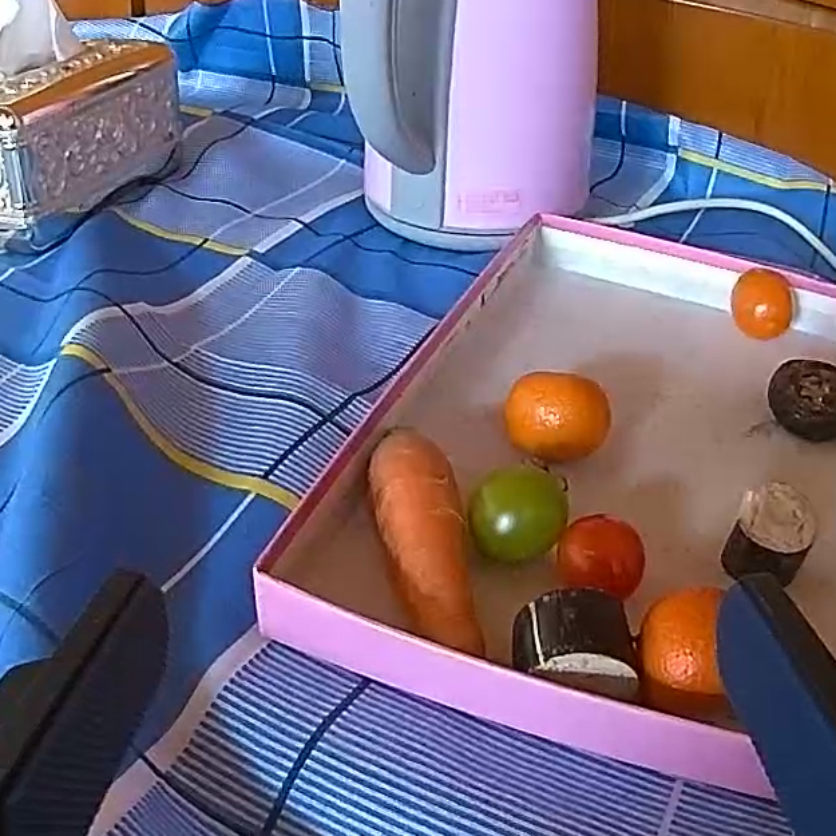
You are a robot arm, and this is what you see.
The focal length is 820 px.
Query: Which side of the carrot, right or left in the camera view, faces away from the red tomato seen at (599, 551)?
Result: left
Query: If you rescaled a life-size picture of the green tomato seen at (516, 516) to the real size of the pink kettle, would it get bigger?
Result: yes
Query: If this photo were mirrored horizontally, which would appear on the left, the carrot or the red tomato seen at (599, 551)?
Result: the red tomato
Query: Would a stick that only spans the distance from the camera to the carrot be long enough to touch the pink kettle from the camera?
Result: no
